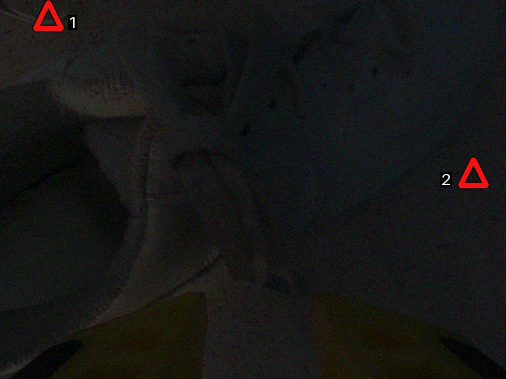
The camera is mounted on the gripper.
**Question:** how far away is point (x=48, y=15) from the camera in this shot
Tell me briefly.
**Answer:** Measured from the camera, point (x=48, y=15) is 19.0 centimetres away.

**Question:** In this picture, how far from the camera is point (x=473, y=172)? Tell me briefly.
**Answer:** Point (x=473, y=172) sits 18.0 centimetres from the camera.

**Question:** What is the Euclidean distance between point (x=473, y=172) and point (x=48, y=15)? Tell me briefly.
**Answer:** A string stretched from point (x=473, y=172) to point (x=48, y=15) would measure 27.5 centimetres.

